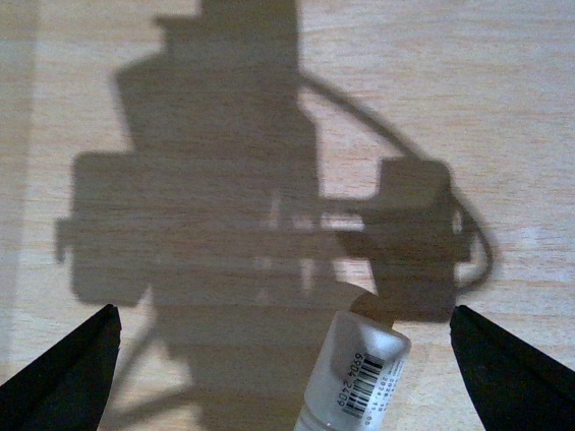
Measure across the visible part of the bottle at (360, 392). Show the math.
Real span ≈ 2.4 cm
Edge pixels: (311, 373), (388, 404)
Span in pixels = √((388 - 311)² + (404 - 373)²) = 83 px
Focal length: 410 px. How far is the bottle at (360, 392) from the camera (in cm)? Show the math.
Depth = focal length · real span / span in pixels = 410 · 2.4 / 83 = 11.9 cm
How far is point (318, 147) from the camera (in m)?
0.150
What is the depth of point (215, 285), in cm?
15.7
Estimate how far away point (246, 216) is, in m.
0.154
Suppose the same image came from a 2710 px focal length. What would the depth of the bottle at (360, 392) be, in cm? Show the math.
Depth = focal length · real span / span in pixels = 2710 · 2.4 / 83 = 78.4 cm
